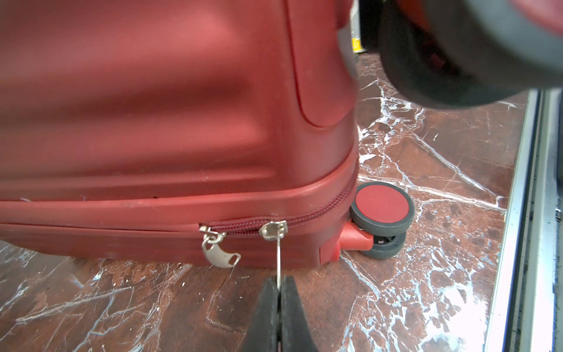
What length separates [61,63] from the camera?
0.070 meters

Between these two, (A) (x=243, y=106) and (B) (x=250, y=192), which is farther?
(B) (x=250, y=192)

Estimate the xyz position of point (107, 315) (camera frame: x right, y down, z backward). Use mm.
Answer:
(-190, 144, -215)

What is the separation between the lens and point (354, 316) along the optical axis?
0.175m

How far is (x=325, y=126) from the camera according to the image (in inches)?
3.16

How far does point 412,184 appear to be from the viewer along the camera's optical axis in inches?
9.69

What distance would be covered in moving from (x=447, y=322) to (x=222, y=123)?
0.224 meters

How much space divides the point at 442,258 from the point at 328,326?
0.411 feet

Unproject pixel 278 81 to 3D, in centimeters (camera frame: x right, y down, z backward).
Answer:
(-0.1, -2.9, -6.4)

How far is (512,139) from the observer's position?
0.262m

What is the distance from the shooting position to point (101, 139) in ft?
0.289

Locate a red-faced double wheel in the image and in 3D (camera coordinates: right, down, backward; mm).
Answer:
[382, 208], at (88, 27, -170)

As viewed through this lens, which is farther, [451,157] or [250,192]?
[451,157]

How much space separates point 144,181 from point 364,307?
0.646ft

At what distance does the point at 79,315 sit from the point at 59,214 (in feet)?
0.540

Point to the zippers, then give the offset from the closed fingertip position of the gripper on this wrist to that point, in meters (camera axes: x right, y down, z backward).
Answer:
[304,220], offset (0.013, -0.027, -0.014)

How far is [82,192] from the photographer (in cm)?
11.7

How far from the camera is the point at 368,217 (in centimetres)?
16.6

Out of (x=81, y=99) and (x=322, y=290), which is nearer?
(x=81, y=99)
